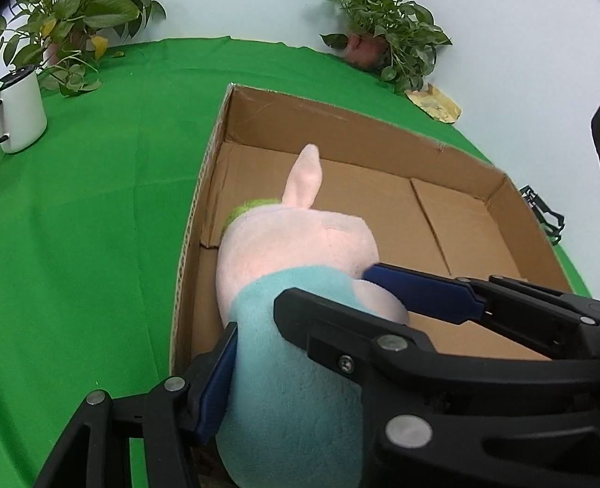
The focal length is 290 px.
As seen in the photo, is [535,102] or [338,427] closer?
[338,427]

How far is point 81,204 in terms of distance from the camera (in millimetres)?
212

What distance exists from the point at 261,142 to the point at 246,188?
8.2 centimetres

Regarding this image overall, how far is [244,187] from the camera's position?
268 millimetres

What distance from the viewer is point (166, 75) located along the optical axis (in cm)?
43.8

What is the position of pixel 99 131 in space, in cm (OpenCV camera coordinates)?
(-26.6, -14.8, 28.7)

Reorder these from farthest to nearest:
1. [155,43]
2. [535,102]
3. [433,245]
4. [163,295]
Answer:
[155,43] → [535,102] → [433,245] → [163,295]

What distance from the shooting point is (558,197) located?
475 millimetres

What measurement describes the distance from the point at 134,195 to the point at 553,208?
0.819m

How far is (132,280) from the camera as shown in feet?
0.607

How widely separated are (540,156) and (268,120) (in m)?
0.668

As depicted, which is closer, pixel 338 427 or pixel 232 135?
pixel 338 427

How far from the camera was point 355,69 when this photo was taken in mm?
809

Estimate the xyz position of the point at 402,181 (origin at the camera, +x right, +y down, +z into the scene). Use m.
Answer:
(0.138, -0.085, 0.366)

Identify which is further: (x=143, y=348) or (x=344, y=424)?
(x=143, y=348)

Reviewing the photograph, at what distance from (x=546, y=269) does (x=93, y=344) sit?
1.616 ft

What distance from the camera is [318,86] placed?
22.50 inches

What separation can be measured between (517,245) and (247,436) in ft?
1.415

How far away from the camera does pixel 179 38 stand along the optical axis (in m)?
0.656

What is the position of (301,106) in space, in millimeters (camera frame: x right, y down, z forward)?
(0, -153, 293)

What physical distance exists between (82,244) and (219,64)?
0.525m

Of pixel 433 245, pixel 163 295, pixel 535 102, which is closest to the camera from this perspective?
pixel 163 295

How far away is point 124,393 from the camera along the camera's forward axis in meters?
0.135
